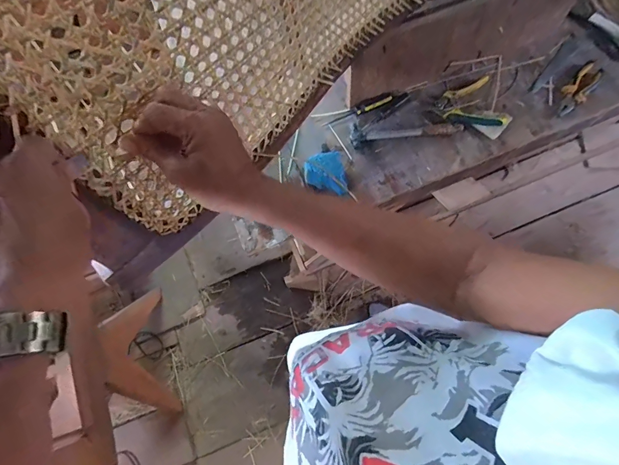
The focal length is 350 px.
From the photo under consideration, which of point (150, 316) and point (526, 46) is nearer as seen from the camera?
point (526, 46)

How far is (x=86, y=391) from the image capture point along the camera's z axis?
33.89 inches

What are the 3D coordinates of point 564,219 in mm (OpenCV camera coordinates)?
(934, -47, 1286)

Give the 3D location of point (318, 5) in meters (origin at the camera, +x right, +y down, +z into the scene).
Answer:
(0.012, -0.305, 0.472)

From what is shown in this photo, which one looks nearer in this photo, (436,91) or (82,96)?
(82,96)

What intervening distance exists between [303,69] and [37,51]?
1.073ft

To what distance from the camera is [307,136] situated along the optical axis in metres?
0.77

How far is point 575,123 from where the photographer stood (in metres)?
0.75

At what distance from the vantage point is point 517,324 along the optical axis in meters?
0.30

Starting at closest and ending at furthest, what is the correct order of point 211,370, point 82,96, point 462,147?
1. point 82,96
2. point 462,147
3. point 211,370

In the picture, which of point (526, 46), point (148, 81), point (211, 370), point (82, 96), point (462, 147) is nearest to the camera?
point (82, 96)

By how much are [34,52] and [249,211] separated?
199 millimetres

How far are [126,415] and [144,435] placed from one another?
0.10 meters

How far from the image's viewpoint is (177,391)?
50.02 inches

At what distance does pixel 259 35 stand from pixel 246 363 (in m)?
1.15

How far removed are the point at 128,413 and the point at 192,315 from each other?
39.9cm

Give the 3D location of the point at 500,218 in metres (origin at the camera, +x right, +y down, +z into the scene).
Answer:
(0.918, -0.066, 1.685)

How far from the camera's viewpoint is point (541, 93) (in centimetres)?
75.8

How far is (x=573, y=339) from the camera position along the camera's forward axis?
165mm

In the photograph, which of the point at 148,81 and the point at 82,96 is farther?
the point at 148,81

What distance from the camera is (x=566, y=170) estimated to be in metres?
1.37

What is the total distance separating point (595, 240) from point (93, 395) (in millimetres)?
1717

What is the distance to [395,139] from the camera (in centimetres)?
74.3
